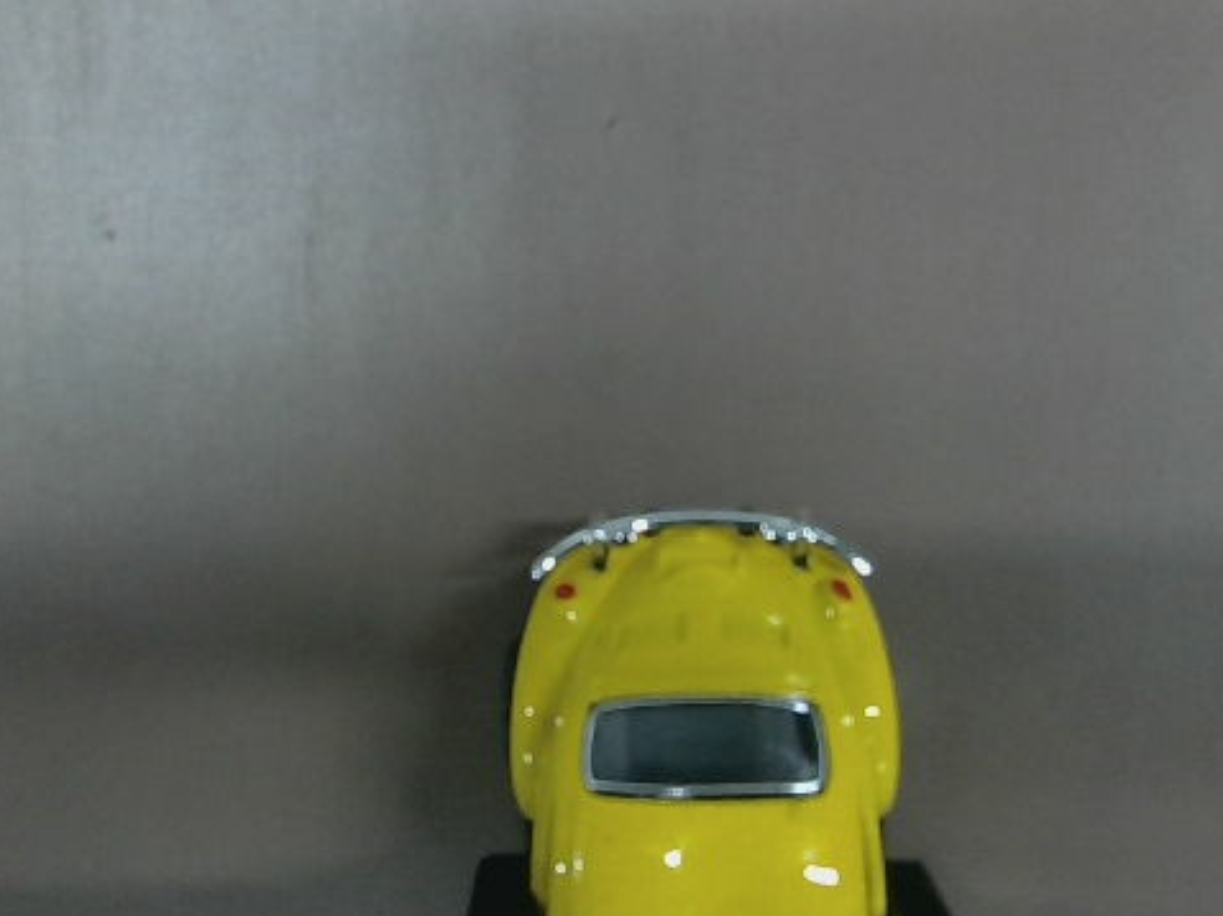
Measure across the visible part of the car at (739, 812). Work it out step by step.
True size ≈ 4.2 cm
Endpoints: (523, 812), (886, 812)
Size in the image = 886 - 523 = 363 px
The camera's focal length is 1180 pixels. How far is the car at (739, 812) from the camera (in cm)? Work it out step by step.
Distance from the camera = focal length × true size / size in the image = 1180 × 4.2 / 363 = 13.7 cm
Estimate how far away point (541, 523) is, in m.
0.160
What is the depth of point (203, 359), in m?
0.161
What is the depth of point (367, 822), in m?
0.168
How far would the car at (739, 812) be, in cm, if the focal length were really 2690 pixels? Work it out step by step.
Distance from the camera = focal length × true size / size in the image = 2690 × 4.2 / 363 = 31.1 cm
